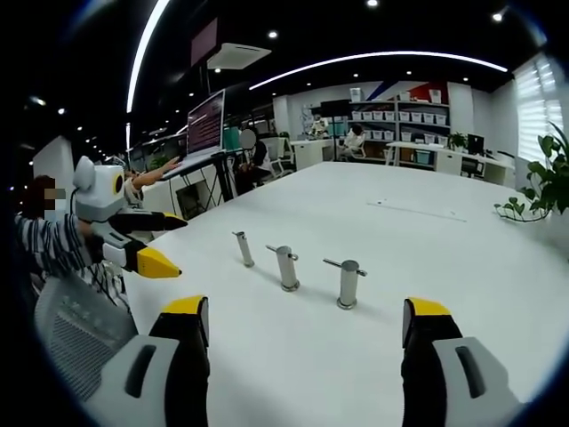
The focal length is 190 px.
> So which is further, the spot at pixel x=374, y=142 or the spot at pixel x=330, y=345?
The spot at pixel x=374, y=142, by depth.
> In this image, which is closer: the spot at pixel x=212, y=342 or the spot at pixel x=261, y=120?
The nearer one is the spot at pixel x=212, y=342.
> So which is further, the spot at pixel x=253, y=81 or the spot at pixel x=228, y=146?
The farther one is the spot at pixel x=253, y=81.
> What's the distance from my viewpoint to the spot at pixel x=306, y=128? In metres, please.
Approximately 5.44 m.
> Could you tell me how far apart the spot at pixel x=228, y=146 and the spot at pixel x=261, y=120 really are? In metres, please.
Best guess: 4.62 m.
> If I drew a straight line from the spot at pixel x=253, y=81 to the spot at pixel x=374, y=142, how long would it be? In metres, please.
About 3.67 m, straight-line.
